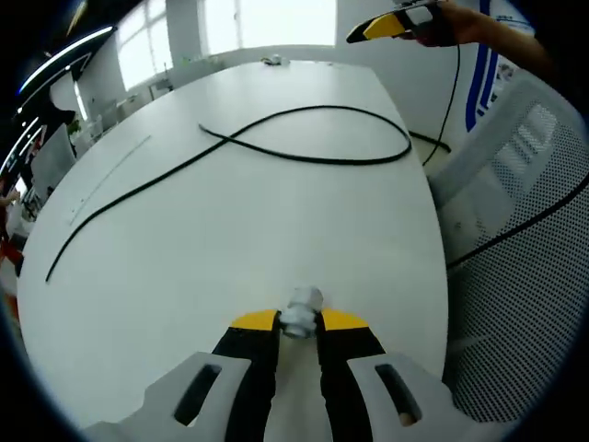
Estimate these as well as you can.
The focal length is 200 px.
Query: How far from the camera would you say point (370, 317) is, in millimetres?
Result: About 119 millimetres
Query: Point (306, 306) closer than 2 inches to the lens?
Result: No
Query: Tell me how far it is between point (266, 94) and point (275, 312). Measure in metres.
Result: About 0.534 metres
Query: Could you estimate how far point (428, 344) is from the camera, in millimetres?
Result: About 100 millimetres
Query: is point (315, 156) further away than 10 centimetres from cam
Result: Yes
